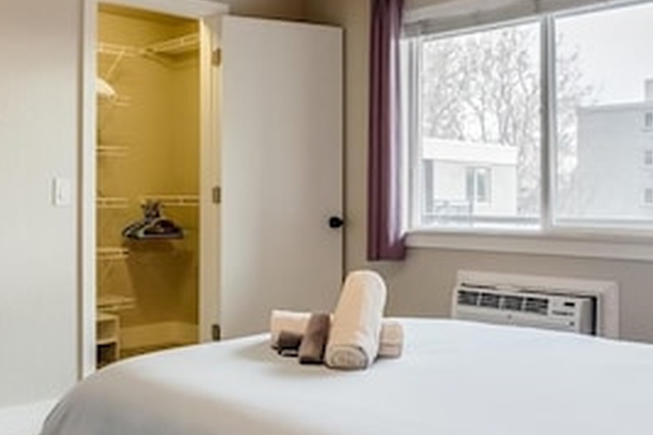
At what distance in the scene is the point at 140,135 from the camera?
5.17m

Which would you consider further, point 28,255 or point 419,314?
point 419,314

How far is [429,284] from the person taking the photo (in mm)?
4007

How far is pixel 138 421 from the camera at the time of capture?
1.64m

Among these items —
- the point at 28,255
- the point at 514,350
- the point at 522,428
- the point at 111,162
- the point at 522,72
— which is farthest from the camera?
the point at 111,162

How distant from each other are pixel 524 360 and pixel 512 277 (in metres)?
1.67

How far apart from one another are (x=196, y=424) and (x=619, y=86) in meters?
2.67

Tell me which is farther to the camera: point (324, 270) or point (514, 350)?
point (324, 270)

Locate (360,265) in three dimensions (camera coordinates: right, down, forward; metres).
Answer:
(0.16, 0.27, 4.32)

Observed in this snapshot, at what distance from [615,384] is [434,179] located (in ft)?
7.68

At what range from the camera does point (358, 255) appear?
4323 millimetres

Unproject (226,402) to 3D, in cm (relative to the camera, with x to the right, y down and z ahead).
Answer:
(-22, 40, 159)

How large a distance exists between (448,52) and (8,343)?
2677 millimetres

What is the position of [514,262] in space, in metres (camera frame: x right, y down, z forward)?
(0.85, 0.21, 3.73)

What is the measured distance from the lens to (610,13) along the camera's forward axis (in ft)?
11.6

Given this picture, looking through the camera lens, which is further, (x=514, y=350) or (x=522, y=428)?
(x=514, y=350)

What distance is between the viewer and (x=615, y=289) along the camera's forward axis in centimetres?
344

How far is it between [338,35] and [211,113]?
3.00 feet

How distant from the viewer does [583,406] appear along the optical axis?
165cm

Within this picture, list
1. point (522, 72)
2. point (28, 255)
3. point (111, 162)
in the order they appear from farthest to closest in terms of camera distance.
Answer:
point (111, 162), point (522, 72), point (28, 255)

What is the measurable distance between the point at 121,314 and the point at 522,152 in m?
2.83

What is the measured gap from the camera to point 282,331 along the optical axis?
6.83ft

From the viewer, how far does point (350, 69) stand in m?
4.35
